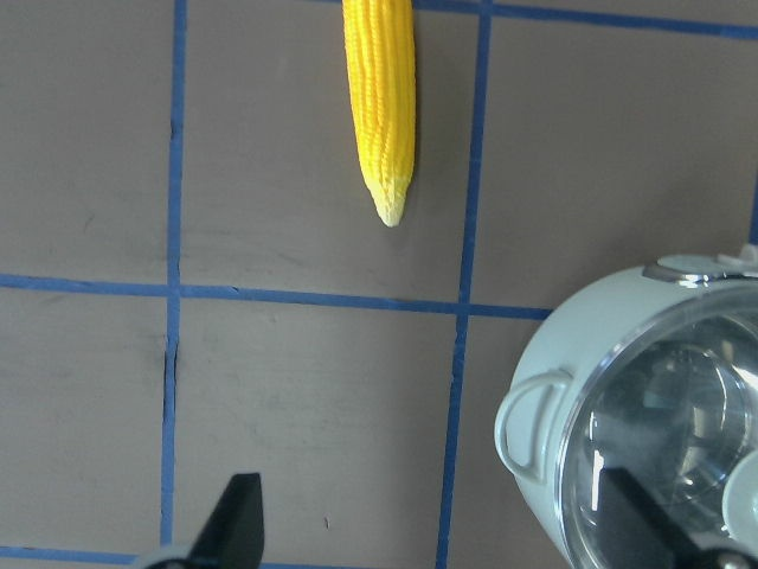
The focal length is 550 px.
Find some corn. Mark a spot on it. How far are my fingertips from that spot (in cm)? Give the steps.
Where the fingertips would meet: at (424, 483), depth ~ 16.0 cm
Corn: at (380, 53), depth ~ 39.1 cm
Ahead = object depth - fingertip depth = 39.1 - 16.0 = 23.1 cm
Right of the fingertips ~ -1.4 cm
Down from the fingertips ~ -22.2 cm
Total distance = sqrt(ahead**2 + right**2 + down**2) = sqrt(23.1**2 + (-1.4)**2 + (-22.2)**2) = 32.1 cm
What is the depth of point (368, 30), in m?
0.390
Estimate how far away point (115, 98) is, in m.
0.432
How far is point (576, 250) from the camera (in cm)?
45.6
